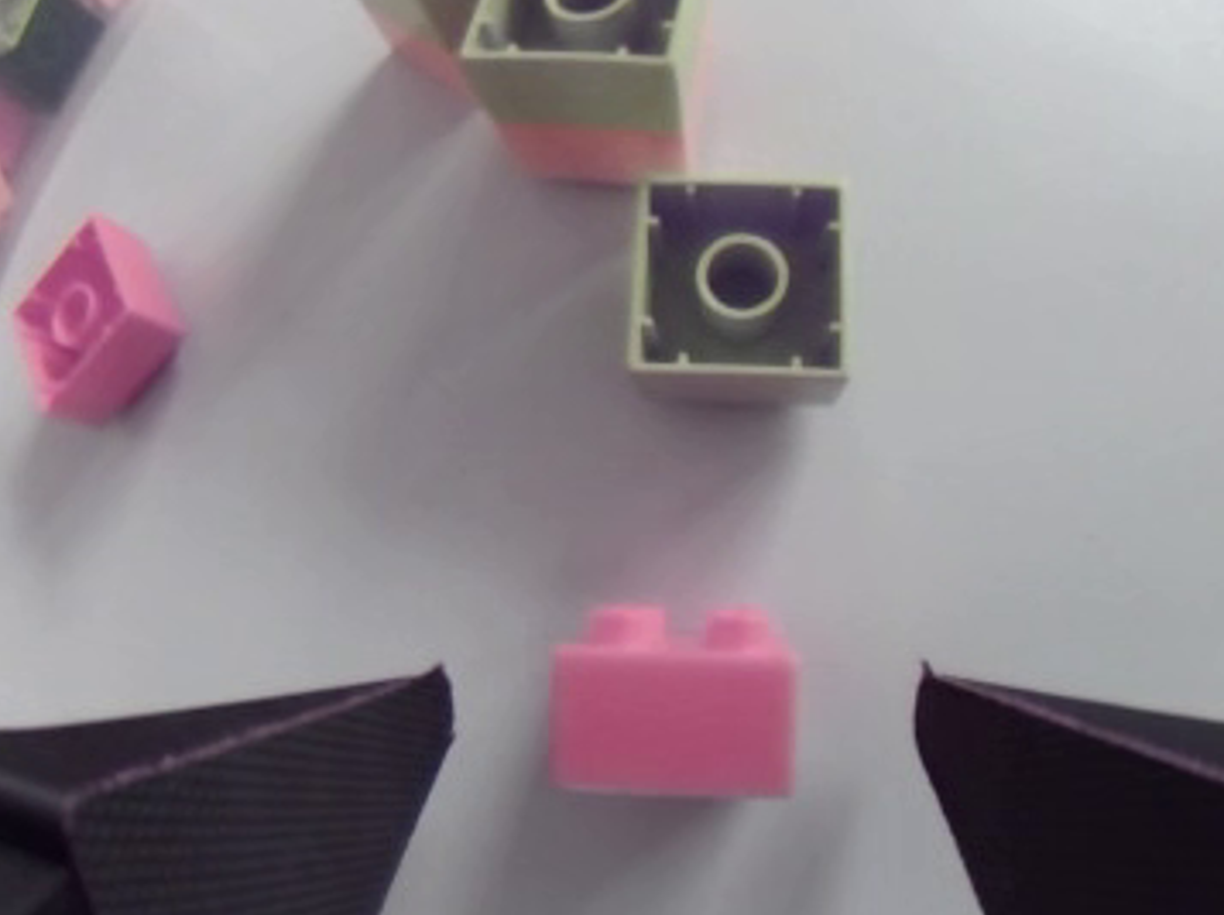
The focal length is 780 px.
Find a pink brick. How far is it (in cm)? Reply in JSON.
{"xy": [670, 707], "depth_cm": 9.6}
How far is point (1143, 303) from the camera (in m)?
0.127
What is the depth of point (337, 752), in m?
0.074
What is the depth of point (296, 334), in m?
0.137
